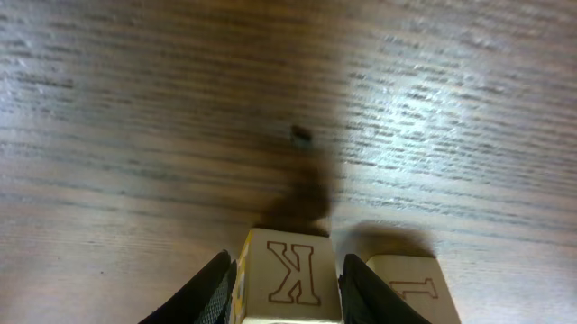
Distance from the claw tips to the cube at pixel <285, 292> is estimated at 0.3 inches.
